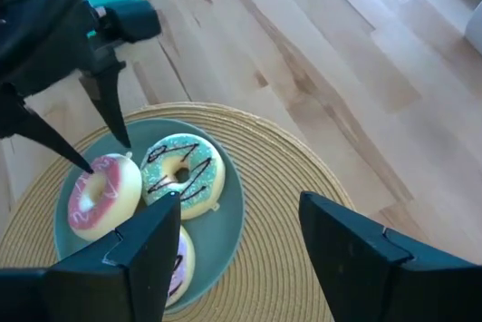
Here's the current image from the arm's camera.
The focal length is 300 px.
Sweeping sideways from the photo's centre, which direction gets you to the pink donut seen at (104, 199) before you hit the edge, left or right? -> left
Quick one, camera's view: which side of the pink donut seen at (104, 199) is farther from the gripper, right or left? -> left
